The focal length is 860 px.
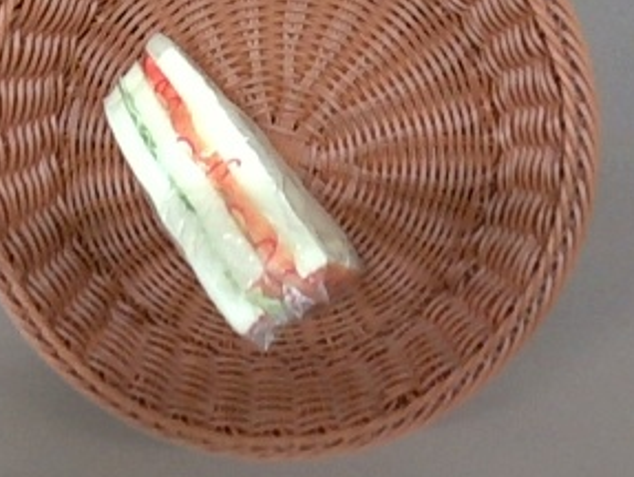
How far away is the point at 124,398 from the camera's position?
418mm

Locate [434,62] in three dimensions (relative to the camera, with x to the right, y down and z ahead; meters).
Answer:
(0.055, -0.083, 0.422)

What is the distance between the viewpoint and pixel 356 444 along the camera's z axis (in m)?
0.427

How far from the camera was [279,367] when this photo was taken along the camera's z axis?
1.494 ft

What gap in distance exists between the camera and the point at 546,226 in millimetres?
405

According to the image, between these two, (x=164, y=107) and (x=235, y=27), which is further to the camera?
(x=235, y=27)

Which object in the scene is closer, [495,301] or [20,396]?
[495,301]

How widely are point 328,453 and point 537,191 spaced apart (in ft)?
0.540

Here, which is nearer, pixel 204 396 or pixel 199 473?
pixel 204 396

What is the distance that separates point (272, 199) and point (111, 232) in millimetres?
133

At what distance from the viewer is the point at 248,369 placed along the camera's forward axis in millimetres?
454

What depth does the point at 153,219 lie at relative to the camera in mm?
438

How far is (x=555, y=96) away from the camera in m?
0.392

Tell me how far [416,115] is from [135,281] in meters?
0.167

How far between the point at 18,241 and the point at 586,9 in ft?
0.977

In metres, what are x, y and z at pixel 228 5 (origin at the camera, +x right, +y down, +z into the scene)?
(-0.043, -0.110, 0.417)

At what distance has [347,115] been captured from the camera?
42.4 centimetres

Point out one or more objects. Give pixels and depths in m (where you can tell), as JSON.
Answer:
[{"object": "small triangular clear-wrapped sandwich", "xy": [230, 186]}, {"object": "round reddish-brown woven basket", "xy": [445, 107], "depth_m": 0.426}]
